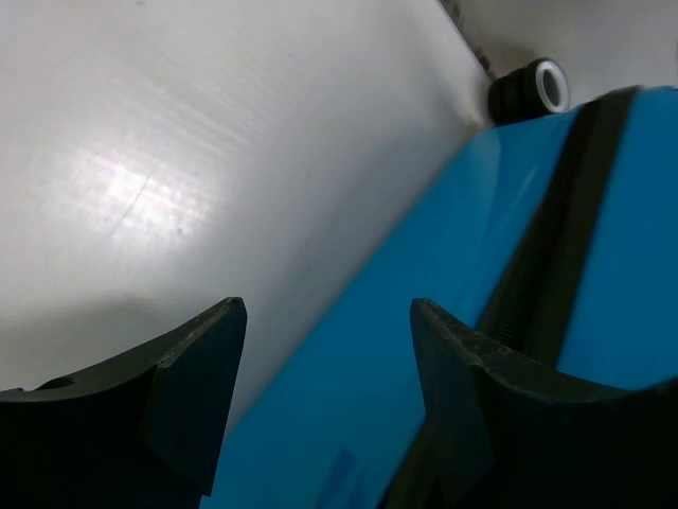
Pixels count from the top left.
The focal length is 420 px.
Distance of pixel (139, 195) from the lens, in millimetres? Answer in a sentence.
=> The z-distance from the camera to pixel (139, 195) is 166 mm.
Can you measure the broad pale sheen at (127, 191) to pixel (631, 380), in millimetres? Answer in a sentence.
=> The broad pale sheen at (127, 191) and pixel (631, 380) sit about 198 mm from each other.
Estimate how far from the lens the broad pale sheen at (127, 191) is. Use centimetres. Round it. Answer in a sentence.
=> The broad pale sheen at (127, 191) sits 16 cm from the camera.
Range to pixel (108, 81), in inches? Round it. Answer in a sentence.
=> Pixel (108, 81) sits 6 in from the camera.
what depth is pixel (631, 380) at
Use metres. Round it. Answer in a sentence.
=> Looking through the camera, pixel (631, 380) is about 0.14 m away.
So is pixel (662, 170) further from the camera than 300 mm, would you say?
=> Nope.
